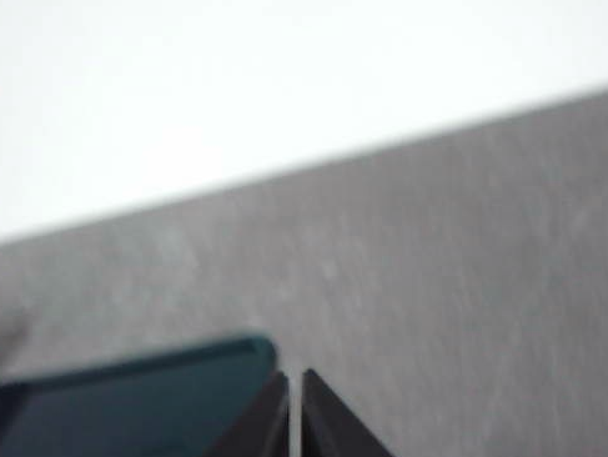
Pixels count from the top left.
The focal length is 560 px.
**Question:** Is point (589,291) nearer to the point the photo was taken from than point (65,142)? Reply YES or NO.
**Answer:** YES

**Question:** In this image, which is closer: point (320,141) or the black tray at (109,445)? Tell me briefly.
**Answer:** The black tray at (109,445), by the look of it.

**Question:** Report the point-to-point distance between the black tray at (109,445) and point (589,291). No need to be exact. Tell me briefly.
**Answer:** About 13 inches, straight-line.

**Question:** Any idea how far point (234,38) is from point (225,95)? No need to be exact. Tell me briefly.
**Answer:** 3 inches

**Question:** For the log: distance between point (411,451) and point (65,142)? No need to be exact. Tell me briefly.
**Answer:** About 25 inches apart.

